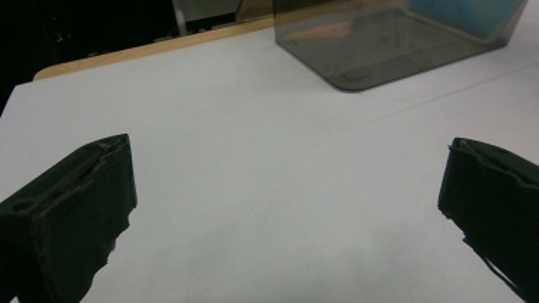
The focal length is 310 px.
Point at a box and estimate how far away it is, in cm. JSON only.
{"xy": [400, 23], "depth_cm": 26.4}
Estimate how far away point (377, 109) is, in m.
0.270
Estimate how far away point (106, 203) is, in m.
0.074
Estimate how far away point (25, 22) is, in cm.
120.8
